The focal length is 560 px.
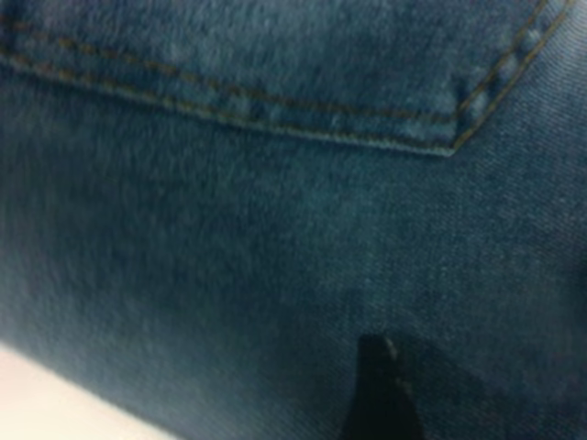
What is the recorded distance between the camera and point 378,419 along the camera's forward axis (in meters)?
0.090
